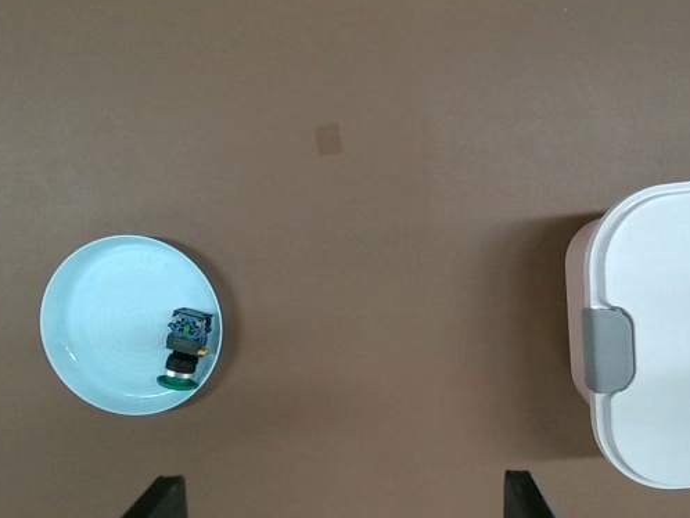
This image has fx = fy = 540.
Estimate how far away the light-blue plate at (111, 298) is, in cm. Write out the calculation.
Physical size ≈ 18.3 cm
Edges: (40, 325), (220, 325)
Size in pixels = 220 - 40 = 180 px
Distance = focal length * physical size / size in pixels = 540 * 18.3 / 180 = 54.9 cm
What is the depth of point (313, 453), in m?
0.57
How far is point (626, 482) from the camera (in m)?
0.56
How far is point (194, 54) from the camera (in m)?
0.53
